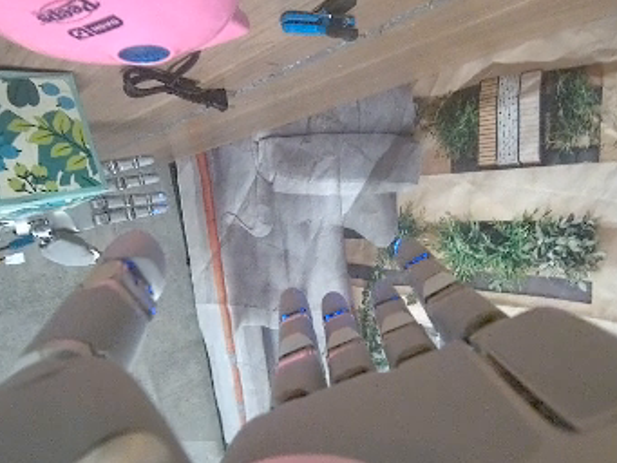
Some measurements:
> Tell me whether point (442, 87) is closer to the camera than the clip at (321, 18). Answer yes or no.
No.
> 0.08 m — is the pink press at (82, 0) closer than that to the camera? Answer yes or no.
No.
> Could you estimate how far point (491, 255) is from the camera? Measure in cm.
64.8 cm.
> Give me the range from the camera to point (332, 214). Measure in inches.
35.0 in.
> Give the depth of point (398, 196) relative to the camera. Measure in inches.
29.0 in.
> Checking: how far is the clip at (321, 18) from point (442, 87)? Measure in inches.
14.1 in.
